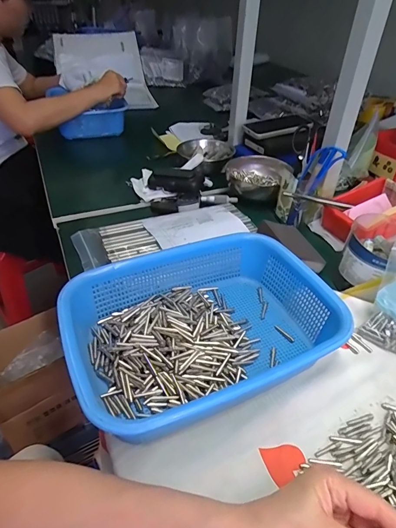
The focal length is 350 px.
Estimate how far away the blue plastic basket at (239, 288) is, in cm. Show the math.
Edge pixels: (77, 399), (334, 291)
Physical span ≈ 31.3 cm
Span in the image = √((334 - 77)² + (399 - 291)²) = 279 px
Distance = focal length · physical span / span in the image = 350 · 31.3 / 279 = 39.3 cm
